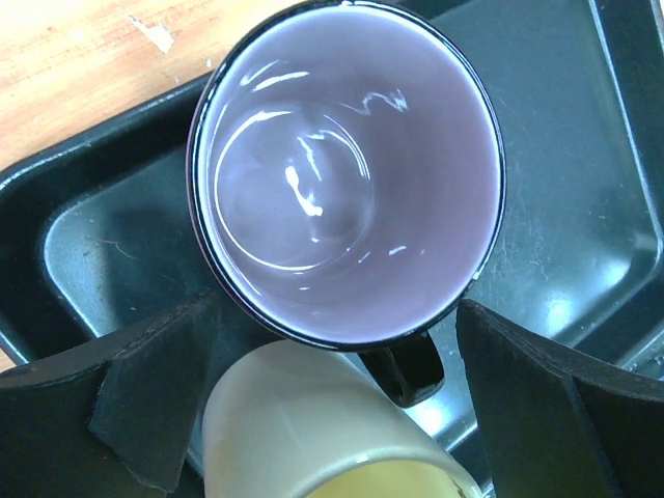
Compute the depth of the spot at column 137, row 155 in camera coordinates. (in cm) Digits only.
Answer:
15.2
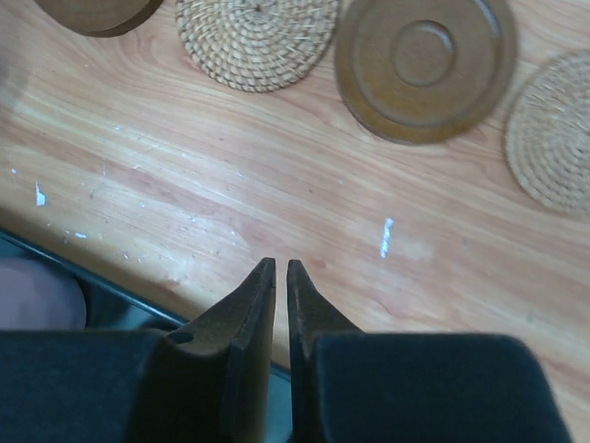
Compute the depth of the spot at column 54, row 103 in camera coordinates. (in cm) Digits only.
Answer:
27.0
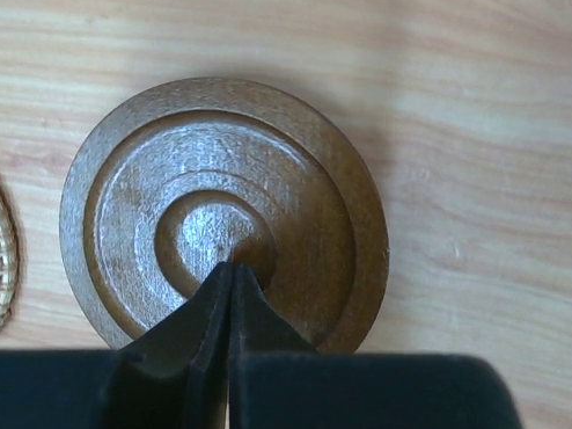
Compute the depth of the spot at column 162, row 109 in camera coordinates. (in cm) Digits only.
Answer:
13.2
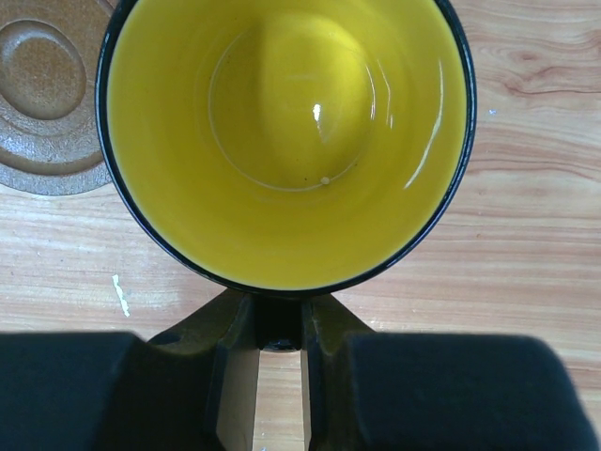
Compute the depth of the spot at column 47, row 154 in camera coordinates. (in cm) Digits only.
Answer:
16.8
